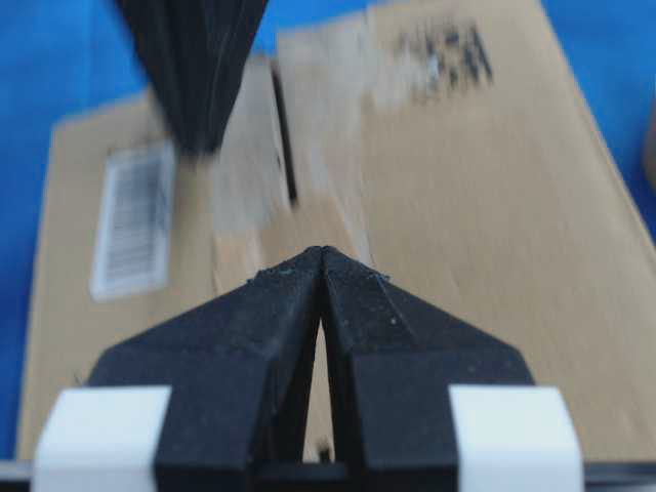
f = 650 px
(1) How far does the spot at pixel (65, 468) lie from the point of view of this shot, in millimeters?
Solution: 60
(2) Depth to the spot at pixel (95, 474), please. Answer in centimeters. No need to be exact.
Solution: 6
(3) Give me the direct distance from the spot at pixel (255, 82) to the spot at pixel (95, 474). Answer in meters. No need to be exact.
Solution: 0.23
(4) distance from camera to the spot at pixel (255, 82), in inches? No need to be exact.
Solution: 11
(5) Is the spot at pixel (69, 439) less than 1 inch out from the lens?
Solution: No.
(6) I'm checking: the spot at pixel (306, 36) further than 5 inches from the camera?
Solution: Yes.
